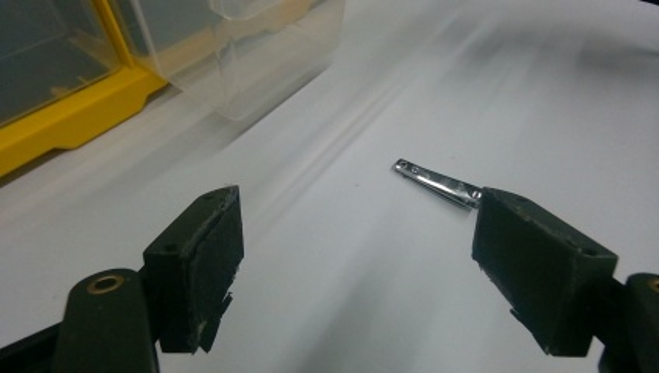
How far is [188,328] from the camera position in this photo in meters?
0.068

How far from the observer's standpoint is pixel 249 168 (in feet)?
0.707

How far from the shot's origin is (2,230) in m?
0.179

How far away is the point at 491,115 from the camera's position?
26.2 cm

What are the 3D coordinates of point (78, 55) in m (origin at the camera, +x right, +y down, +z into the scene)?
(-0.155, -0.081, 0.207)

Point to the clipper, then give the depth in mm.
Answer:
(434, 184), 210 mm

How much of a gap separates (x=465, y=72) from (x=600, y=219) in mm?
158

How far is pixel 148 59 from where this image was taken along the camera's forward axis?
0.712ft

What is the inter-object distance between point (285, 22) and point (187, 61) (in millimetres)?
64

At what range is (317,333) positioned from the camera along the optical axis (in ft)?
0.520

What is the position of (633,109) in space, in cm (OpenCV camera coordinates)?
(25.2, -6.4, 27.8)

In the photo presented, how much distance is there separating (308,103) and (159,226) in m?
0.136

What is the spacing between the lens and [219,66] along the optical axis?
19.0cm

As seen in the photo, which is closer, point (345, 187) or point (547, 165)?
point (345, 187)

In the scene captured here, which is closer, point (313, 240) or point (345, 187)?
point (313, 240)

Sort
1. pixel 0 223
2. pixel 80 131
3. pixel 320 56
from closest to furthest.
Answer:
pixel 0 223, pixel 80 131, pixel 320 56

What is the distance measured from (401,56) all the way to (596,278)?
0.274 m

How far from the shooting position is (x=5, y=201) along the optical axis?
0.190m
